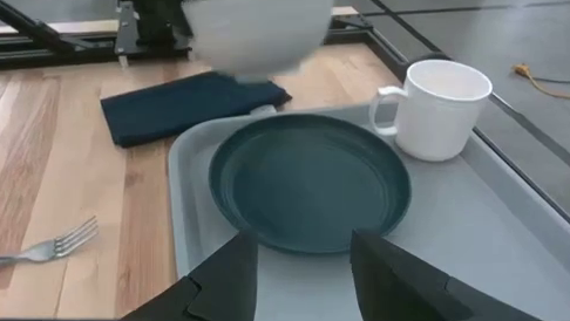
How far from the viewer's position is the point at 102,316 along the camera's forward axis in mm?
289

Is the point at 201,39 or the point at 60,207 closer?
the point at 201,39

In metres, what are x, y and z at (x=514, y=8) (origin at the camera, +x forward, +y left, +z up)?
(3.464, -1.999, 1.323)

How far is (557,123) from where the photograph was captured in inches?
83.58

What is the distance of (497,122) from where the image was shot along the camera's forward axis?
2101 millimetres

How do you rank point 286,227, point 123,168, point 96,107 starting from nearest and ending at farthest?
point 286,227 < point 123,168 < point 96,107

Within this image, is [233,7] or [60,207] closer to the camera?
[233,7]

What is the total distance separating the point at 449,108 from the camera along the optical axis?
0.392 metres

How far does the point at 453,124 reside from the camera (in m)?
0.406

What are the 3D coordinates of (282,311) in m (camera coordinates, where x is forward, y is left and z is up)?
(0.300, 0.002, -0.120)

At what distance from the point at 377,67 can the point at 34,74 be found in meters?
0.534

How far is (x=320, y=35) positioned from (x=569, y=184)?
6.180ft

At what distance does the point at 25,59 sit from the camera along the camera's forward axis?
0.573 m

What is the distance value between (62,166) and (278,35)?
284 millimetres

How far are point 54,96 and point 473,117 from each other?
534 millimetres

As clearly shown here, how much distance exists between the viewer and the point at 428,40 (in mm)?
2895

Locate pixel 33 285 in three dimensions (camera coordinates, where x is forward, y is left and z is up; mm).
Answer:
(305, 211, -104)

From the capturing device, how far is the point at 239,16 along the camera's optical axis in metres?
0.305

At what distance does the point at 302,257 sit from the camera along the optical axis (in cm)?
34.1

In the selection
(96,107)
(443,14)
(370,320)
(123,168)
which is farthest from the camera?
(443,14)

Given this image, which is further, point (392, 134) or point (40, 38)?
point (40, 38)

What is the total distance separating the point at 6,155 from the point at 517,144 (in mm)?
2134

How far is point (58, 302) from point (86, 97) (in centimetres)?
32.3
